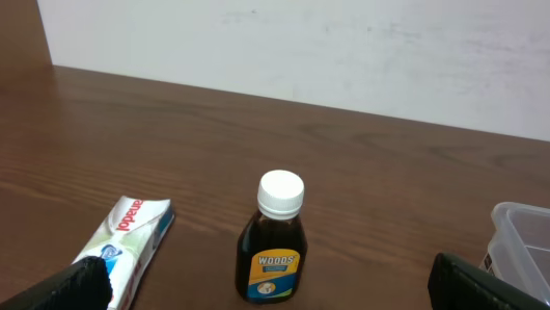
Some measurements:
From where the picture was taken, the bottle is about 9 in away.
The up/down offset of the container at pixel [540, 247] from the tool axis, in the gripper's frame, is 4 in down.
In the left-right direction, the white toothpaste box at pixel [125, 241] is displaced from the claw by 4 in left.
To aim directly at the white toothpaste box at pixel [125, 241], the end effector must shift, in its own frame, down.
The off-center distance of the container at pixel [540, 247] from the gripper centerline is 8 in right.
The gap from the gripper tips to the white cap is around 5 in.
